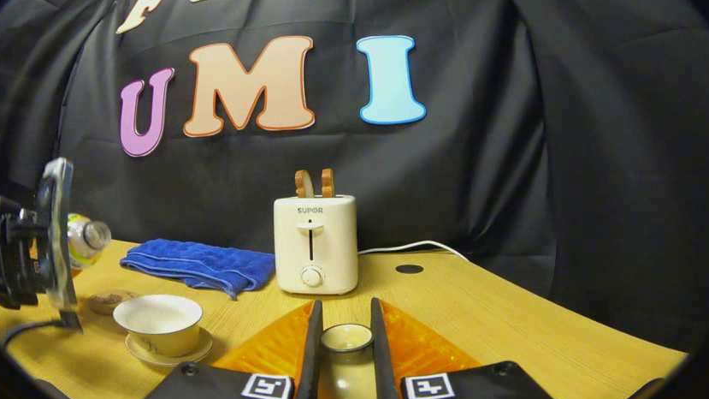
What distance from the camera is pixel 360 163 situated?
0.711 m

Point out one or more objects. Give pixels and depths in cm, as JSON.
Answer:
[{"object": "toaster", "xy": [316, 243], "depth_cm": 40.9}]

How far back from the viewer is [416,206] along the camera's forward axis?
69.8 cm

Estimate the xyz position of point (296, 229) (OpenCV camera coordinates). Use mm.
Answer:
(-88, 52, 410)

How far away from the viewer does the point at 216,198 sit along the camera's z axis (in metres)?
0.713

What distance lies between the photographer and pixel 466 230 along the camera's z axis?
27.81 inches

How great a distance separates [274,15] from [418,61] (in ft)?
1.585

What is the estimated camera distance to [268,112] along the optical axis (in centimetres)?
68.3

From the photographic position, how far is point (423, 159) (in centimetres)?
67.8

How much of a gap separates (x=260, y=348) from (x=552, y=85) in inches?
35.34

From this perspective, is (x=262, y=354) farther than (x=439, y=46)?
No

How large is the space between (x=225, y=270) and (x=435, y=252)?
1.698ft

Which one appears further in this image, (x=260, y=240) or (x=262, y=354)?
(x=260, y=240)

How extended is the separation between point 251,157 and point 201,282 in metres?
0.417

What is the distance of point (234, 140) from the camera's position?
69.1 cm

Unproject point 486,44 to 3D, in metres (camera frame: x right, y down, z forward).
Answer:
(0.399, -0.514, 0.630)

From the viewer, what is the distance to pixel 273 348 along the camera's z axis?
0.092m

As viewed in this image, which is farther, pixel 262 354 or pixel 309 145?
pixel 309 145
